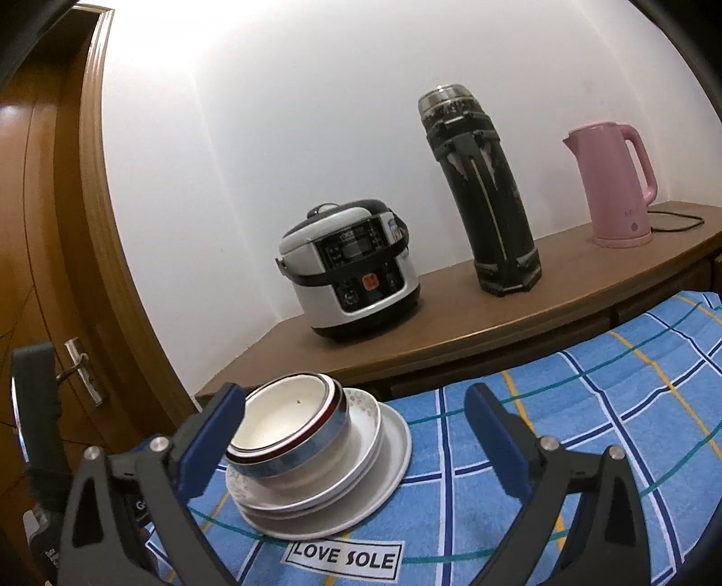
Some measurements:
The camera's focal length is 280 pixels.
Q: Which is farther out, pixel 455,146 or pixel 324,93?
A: pixel 324,93
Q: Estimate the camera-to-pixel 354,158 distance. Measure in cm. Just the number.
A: 63.3
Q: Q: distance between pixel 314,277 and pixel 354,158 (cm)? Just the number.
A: 41.6
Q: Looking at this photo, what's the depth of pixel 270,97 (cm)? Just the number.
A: 60.8
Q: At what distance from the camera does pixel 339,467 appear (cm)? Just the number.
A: 19.7
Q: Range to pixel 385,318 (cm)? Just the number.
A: 42.1
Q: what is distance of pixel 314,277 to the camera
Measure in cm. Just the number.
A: 39.7
